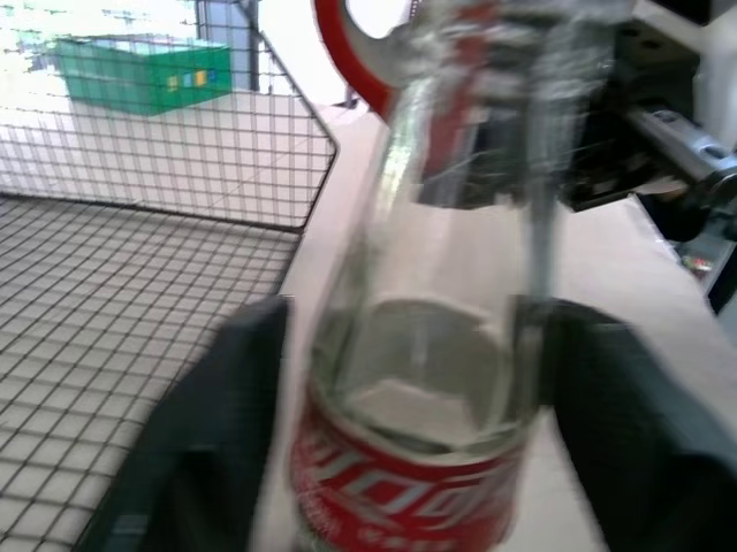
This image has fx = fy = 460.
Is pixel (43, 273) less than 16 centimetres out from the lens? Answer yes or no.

No

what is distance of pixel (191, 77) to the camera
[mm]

About 585 millimetres

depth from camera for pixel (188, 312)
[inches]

About 10.1 inches

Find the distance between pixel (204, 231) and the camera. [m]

About 0.336 metres

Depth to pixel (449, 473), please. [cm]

About 8.4 centimetres

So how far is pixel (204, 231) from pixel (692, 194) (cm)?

About 29.8 centimetres

